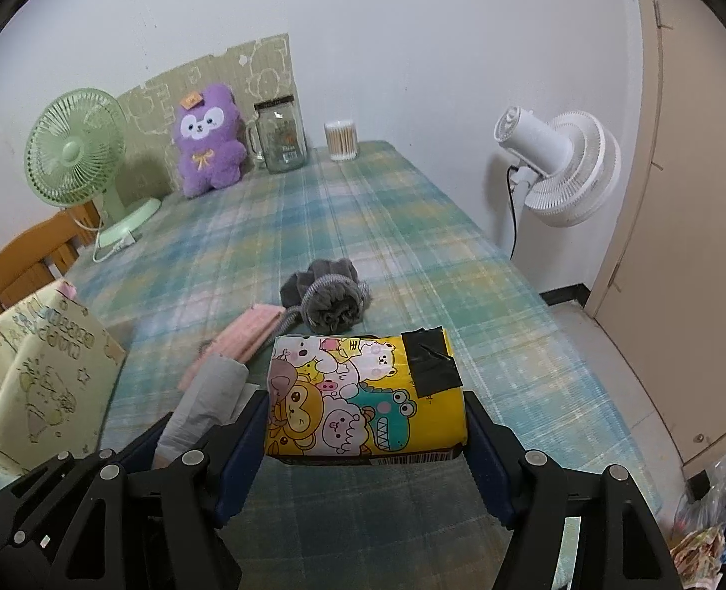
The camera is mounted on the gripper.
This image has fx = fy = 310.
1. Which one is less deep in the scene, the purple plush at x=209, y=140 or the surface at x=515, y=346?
The surface at x=515, y=346.
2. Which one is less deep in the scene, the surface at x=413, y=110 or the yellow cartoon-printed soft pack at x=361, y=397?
The yellow cartoon-printed soft pack at x=361, y=397.
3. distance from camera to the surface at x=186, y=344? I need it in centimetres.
22.1 cm.
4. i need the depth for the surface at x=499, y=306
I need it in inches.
8.4 in.
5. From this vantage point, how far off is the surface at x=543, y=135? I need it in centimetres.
46.4 cm.
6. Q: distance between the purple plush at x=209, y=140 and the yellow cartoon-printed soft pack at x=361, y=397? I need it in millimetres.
548 mm.
